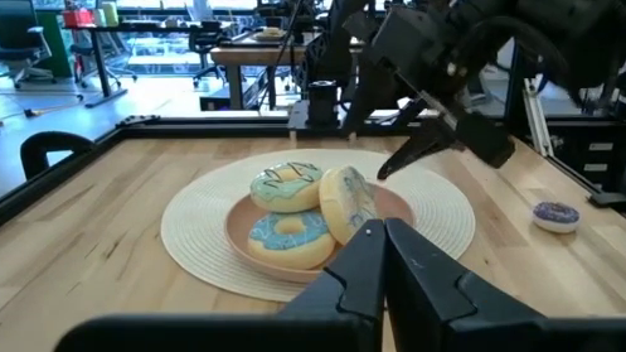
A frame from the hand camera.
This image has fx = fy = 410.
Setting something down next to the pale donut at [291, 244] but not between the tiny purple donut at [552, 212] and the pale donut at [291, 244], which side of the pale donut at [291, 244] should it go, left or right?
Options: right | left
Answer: left
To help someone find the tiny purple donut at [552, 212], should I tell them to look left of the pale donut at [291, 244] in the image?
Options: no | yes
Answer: no
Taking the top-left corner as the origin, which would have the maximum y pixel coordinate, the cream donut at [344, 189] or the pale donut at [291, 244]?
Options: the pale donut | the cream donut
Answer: the pale donut
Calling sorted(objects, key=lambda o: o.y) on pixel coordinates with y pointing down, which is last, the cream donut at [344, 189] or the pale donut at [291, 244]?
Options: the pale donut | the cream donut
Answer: the pale donut
